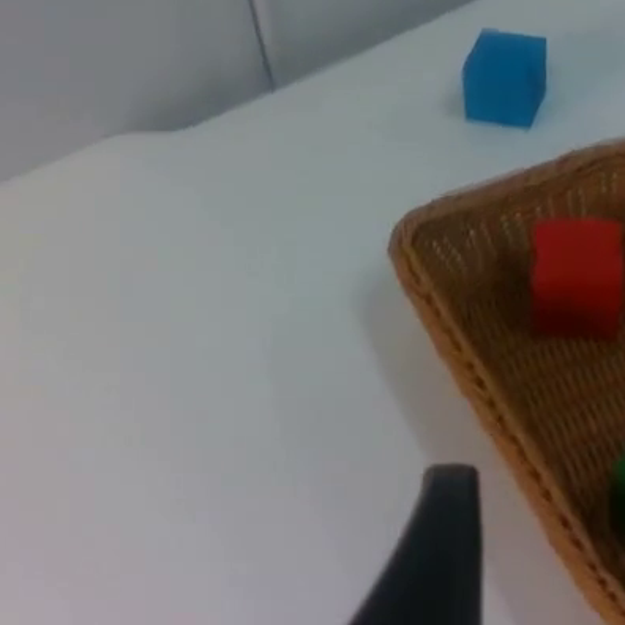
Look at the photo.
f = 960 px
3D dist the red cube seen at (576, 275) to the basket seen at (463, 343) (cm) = 8
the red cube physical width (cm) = 5
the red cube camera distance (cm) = 53
